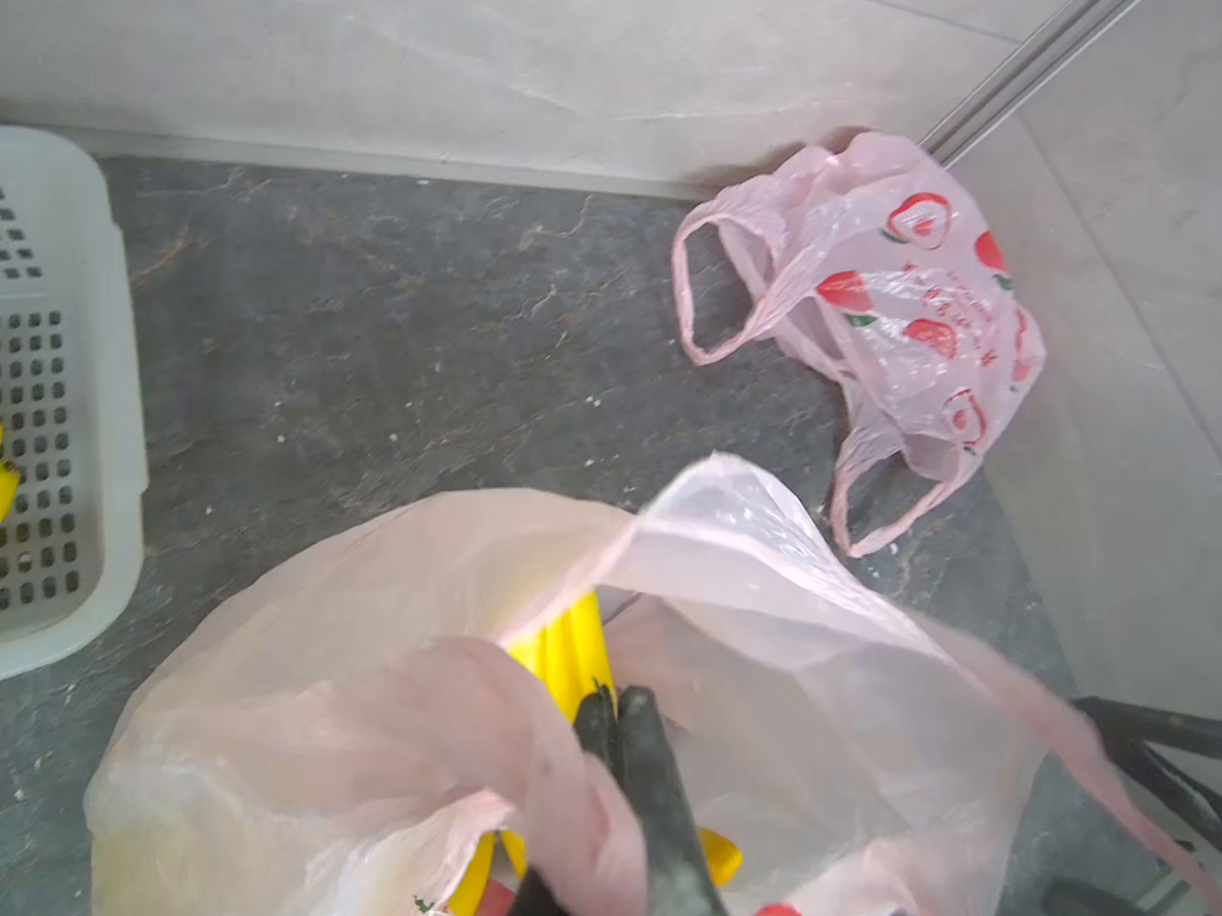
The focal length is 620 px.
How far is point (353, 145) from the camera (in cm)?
53.9
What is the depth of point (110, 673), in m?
0.339
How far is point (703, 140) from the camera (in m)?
0.656
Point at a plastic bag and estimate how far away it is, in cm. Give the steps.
Pixel: (860, 250)
Endpoints: (752, 179), (978, 465)
Apparent span = √((978 − 752)² + (465 − 179)²) = 365 px
True span ≈ 35.3 cm
Distance from the camera = focal length × true span ÷ apparent span = 620 × 35.3 ÷ 365 = 60.0 cm
